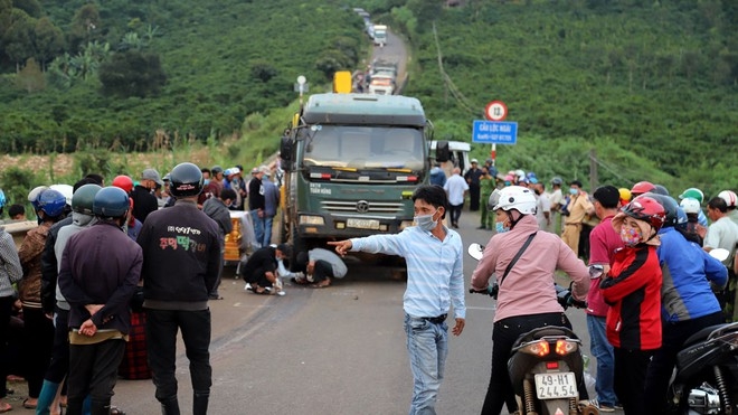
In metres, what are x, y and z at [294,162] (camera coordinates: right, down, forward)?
(-1.23, -0.74, 16.25)

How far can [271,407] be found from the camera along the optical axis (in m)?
8.08

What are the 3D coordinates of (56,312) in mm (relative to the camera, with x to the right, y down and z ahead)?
(-2232, 751, 7012)

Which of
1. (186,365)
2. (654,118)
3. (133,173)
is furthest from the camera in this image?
(654,118)

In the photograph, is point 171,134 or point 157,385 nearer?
point 157,385

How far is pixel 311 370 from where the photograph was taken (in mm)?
9516

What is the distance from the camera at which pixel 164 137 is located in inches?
1597

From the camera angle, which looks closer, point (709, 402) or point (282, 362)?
point (709, 402)

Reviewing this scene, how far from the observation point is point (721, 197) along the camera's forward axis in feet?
32.2

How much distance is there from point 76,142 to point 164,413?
125 feet

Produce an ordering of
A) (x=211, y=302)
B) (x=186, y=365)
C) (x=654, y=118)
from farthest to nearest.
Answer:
(x=654, y=118) > (x=211, y=302) > (x=186, y=365)

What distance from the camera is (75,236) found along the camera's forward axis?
6.60 metres

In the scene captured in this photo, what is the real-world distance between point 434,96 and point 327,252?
51.3m

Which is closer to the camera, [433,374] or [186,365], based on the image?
[433,374]

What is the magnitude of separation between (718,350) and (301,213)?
1000cm

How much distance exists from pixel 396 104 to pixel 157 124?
42784 mm

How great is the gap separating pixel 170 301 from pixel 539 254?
2537 mm

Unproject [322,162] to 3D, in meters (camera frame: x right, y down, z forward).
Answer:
(-0.75, -0.73, 15.95)

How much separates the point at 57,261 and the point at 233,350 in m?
3.72

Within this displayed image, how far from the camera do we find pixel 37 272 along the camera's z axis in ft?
25.3

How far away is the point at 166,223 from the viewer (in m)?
6.80

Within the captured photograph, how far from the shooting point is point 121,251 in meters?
6.58

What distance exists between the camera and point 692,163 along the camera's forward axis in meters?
50.6
